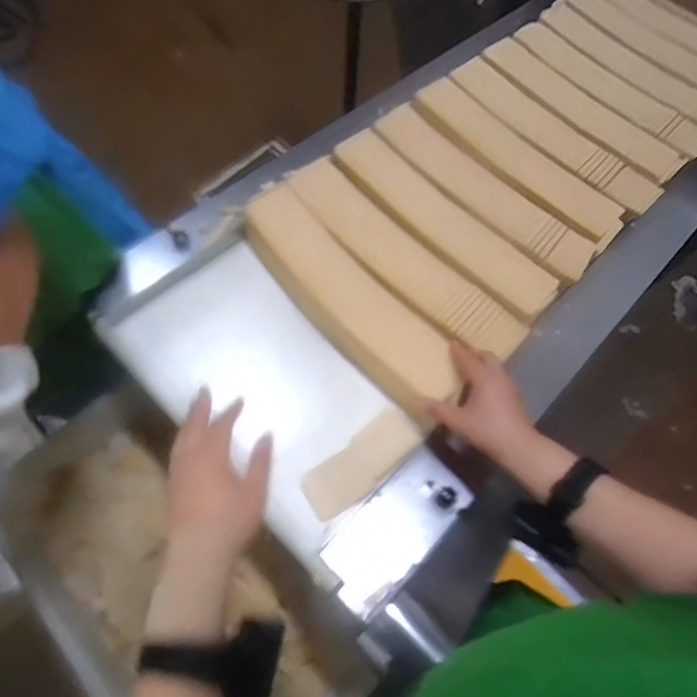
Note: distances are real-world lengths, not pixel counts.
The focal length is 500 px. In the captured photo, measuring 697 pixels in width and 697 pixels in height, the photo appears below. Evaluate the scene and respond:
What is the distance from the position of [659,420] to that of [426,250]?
1373mm

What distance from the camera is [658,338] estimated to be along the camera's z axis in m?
1.67

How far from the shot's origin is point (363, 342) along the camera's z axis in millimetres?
592

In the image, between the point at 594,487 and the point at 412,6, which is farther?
the point at 412,6

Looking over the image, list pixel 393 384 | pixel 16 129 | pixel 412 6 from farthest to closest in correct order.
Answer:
pixel 412 6, pixel 393 384, pixel 16 129

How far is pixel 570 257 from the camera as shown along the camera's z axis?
68.2 centimetres

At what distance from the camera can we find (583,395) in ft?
5.63

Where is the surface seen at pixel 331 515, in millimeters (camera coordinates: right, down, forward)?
(-19, 184, 554)

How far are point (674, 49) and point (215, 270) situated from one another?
3.042 ft

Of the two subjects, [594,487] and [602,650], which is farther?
[594,487]

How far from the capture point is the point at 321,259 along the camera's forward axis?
633mm

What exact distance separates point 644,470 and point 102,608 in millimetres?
1628

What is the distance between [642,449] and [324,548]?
1517 mm

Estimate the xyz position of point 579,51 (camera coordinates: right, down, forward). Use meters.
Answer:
(0.407, -0.523, 0.884)

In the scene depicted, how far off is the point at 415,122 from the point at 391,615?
0.68m

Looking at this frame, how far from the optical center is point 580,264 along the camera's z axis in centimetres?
67.8

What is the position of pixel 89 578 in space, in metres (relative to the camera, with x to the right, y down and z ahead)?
(-0.437, 0.387, 0.846)

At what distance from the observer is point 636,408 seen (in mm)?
1658

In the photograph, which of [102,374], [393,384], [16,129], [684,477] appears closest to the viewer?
[16,129]

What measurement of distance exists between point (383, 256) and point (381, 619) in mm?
415

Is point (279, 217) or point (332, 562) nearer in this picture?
point (332, 562)

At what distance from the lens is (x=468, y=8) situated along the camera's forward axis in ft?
5.75

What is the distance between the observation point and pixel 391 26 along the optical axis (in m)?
1.60
